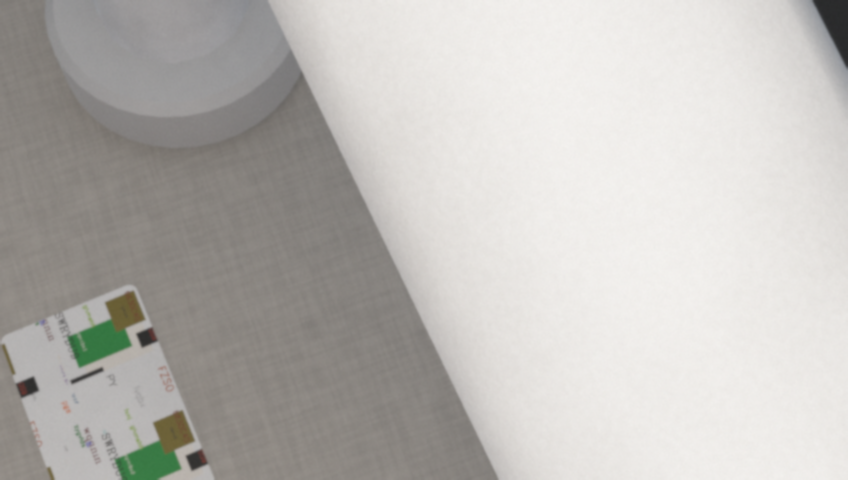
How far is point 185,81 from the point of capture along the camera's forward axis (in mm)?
587

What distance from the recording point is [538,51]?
6.41 inches

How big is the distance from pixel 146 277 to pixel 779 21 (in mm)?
450

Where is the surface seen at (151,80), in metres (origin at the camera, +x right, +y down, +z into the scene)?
(-0.103, -0.060, 0.587)

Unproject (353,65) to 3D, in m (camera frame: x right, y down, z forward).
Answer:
(-0.008, -0.019, 0.174)

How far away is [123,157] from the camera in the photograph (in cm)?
61.4

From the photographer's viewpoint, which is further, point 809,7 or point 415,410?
point 415,410

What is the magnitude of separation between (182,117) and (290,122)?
0.050 meters

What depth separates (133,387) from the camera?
1.895 feet

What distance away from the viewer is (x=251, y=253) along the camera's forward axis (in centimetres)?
59.9

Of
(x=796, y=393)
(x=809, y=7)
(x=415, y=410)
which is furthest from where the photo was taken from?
(x=415, y=410)

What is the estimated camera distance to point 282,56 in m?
0.595

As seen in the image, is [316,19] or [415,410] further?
[415,410]

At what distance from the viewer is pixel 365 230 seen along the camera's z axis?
0.602 m

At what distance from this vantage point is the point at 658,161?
0.161 meters

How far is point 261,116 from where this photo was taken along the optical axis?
0.613 meters

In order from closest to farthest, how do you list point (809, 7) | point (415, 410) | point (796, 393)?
1. point (796, 393)
2. point (809, 7)
3. point (415, 410)

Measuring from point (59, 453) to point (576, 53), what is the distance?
44.3 centimetres

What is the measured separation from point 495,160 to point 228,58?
43.8 centimetres

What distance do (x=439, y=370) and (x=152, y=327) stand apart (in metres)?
0.109

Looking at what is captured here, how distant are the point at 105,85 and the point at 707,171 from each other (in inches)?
17.84

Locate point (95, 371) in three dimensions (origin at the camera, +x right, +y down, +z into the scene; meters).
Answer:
(-0.122, 0.049, 0.580)

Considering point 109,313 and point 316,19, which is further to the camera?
point 109,313
